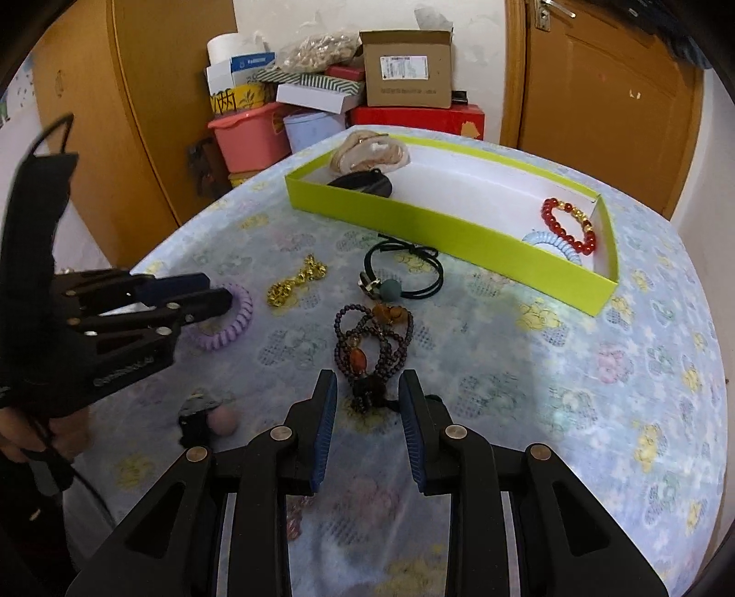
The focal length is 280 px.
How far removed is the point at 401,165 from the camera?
293mm

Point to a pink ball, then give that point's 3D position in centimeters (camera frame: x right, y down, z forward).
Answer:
(224, 420), at (-6.9, 5.5, 11.9)

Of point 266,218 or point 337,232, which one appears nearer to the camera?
point 337,232

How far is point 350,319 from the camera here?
0.164 m

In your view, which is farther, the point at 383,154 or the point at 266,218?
the point at 383,154

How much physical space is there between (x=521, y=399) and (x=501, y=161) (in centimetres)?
24.4

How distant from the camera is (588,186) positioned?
0.271m

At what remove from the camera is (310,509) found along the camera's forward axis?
0.098 m

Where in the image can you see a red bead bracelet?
[567, 223]

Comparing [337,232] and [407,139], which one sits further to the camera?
[407,139]

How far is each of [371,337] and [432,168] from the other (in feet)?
0.766

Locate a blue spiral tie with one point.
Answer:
(552, 246)

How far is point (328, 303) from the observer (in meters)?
0.173

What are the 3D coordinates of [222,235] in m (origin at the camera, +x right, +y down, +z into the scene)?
(-0.137, -0.069, 0.240)

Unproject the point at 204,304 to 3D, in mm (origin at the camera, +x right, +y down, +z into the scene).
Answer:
(-101, -2, 156)

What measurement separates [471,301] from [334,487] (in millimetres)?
128

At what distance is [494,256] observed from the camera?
0.556ft

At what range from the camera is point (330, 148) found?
14.51 inches

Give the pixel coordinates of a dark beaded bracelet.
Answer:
[371, 339]

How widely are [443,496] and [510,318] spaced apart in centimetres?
10.6

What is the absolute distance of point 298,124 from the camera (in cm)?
66.8
